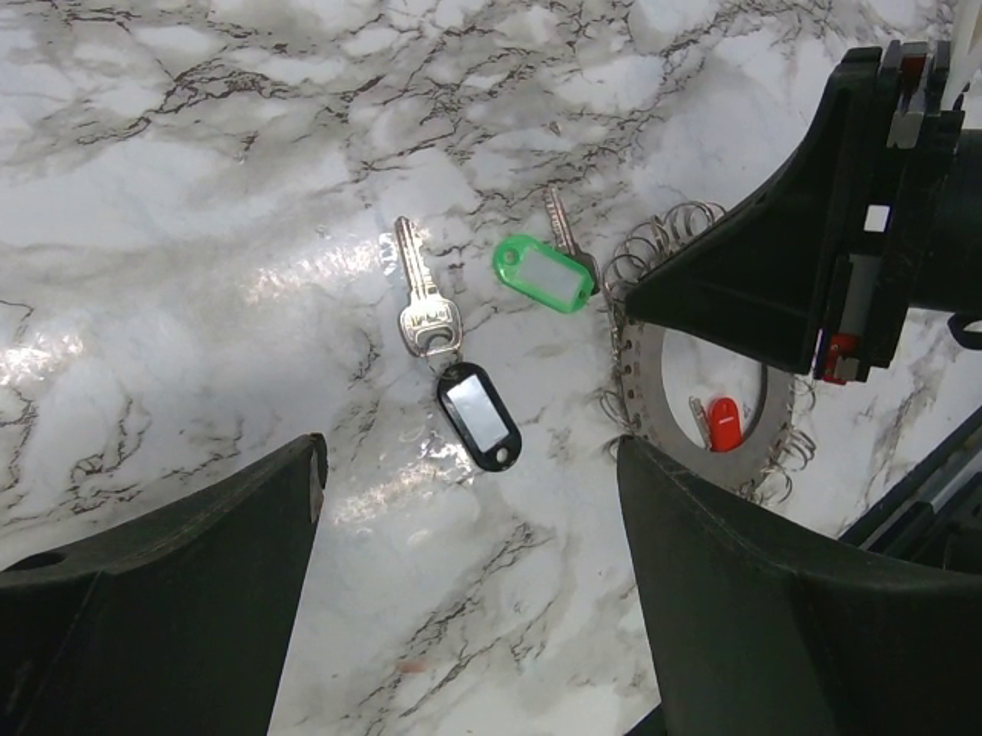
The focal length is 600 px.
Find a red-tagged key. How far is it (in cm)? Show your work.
Pixel: (724, 413)
Opposite edges: (723, 397), (727, 451)
Size in pixels = √((727 - 723)² + (451 - 397)²) = 54 px
True size ≈ 2.8 cm
Distance = focal length · true size / size in pixels = 600 · 2.8 / 54 = 31.1 cm
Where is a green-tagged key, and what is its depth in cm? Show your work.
Pixel: (530, 267)
Opposite edges: (529, 297), (554, 251)
Size in pixels = √((554 - 529)² + (297 - 251)²) = 52 px
True size ≈ 2.2 cm
Distance = focal length · true size / size in pixels = 600 · 2.2 / 52 = 25.4 cm
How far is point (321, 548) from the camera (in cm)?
20.8
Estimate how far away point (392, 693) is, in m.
0.219
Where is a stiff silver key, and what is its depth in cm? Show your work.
Pixel: (431, 325)
Opposite edges: (404, 217), (438, 354)
Size in pixels = √((438 - 404)² + (354 - 217)²) = 141 px
True size ≈ 5.3 cm
Distance = focal length · true size / size in pixels = 600 · 5.3 / 141 = 22.6 cm
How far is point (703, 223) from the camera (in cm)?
31.8
